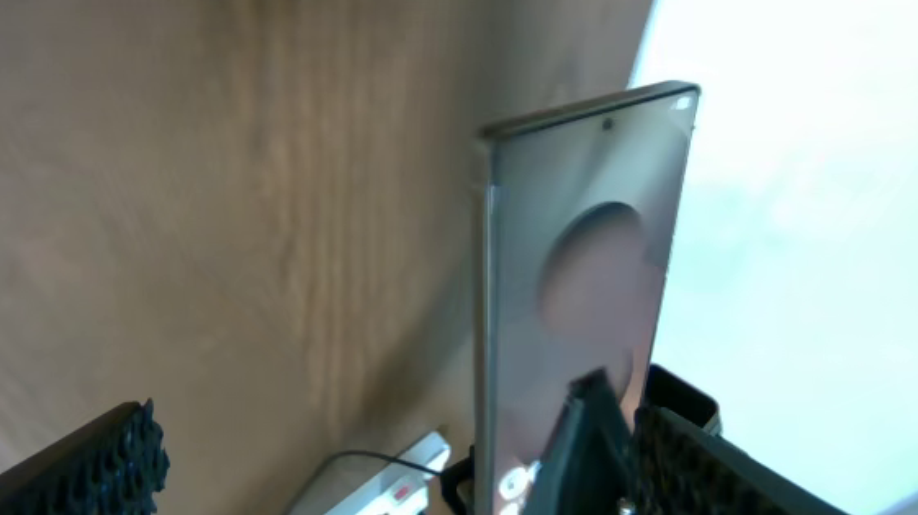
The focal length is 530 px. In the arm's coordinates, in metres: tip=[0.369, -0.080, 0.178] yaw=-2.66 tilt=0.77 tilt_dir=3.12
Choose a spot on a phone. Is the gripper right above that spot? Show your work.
Phone: at (581, 164)
Spot straight below the gripper: (78, 57)
Gap right in the image ≈ 0.080 m
Gap up in the image ≈ 0.008 m, after correcting for the viewing angle (in raw pixels, the point is below the landing spot)
Image right, in the arm's axes = (cos(yaw), sin(yaw)) = (cos(-2.66), sin(-2.66)) = (-0.886, -0.463)
Image up, in the arm's axes = (-sin(yaw), cos(yaw)) = (0.463, -0.886)
Move = gap right · image right + gap up · image up = 0.080 · (-0.886, -0.463) + 0.008 · (0.463, -0.886) = (-0.067, -0.044) m
Target = tip + move = (0.369, -0.080) + (-0.067, -0.044) = (0.302, -0.124) m
Length of the move = √((-0.067)² + (-0.044)²) = 0.080 m
Lined up (within 0.02 m)? 0.080 ≥ 0.02, so no
